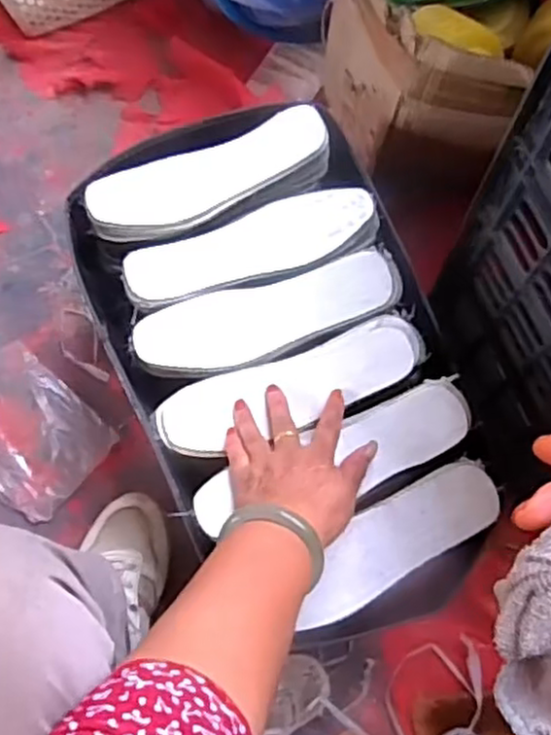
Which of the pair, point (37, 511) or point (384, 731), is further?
point (37, 511)

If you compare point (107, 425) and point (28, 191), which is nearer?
point (107, 425)

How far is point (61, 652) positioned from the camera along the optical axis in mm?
338

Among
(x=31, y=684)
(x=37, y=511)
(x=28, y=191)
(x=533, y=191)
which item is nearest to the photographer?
(x=31, y=684)

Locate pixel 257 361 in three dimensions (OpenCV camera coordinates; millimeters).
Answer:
(-16, -5, 625)

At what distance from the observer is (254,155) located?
2.229 ft

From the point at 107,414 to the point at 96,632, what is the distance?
1.398ft

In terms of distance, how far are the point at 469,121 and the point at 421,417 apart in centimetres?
29.3

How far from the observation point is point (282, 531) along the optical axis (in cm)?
48.0

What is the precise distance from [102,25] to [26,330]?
42.9cm

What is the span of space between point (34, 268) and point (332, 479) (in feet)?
1.605

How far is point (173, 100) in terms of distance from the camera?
0.912 m

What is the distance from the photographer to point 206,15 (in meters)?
0.923

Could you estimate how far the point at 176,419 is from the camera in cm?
60.8

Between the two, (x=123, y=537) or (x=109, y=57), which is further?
(x=109, y=57)

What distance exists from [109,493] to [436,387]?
1.252ft

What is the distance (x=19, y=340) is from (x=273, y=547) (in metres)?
0.476

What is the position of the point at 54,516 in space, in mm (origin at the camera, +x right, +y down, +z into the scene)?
(-238, 162, 769)

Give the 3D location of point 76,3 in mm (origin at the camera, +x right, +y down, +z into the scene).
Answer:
(-254, -465, 946)

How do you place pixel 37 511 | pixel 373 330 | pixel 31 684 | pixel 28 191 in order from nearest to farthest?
pixel 31 684
pixel 373 330
pixel 37 511
pixel 28 191

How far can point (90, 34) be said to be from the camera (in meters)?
0.956

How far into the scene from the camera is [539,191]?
50.5 centimetres

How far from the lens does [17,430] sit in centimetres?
79.6
